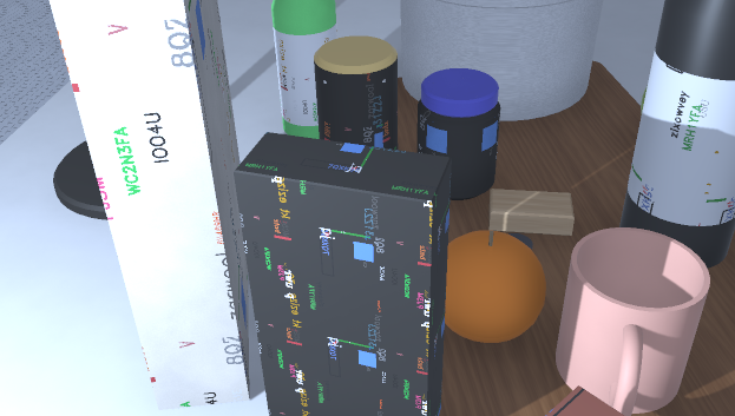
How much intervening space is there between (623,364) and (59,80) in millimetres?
2167

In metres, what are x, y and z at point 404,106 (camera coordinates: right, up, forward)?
(0.037, 0.103, 0.769)

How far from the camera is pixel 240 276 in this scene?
0.48 meters

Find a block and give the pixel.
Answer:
(531, 212)

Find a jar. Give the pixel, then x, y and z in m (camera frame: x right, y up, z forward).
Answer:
(461, 126), at (0.072, 0.063, 0.585)

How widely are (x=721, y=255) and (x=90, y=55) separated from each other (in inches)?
17.78

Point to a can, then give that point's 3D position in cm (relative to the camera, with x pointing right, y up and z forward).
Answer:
(358,91), at (-0.7, 8.9, 57.5)

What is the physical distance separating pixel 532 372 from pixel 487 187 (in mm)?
192

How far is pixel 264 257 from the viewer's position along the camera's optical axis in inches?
14.83

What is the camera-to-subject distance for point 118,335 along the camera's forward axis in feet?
1.69

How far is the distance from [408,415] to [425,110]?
26.9 cm

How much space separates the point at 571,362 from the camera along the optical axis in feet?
1.51

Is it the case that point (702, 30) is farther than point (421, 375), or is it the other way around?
point (702, 30)

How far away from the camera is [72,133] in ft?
2.44

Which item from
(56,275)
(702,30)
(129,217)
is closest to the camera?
(129,217)

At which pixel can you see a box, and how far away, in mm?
[158, 130], 351 mm

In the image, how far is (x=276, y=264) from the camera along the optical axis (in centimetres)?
37.7

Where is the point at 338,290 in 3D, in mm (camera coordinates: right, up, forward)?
(-15, -41, 374)

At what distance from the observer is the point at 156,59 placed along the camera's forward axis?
33.0 centimetres

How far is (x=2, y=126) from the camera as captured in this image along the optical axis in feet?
6.58

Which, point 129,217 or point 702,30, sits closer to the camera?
point 129,217
